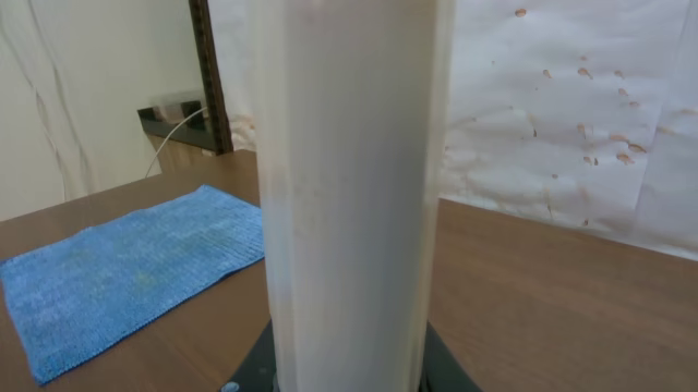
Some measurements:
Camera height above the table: 9.5 inches
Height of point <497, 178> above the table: 1.7 inches
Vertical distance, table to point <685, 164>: 3.6 inches
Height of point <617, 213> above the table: 1.2 inches
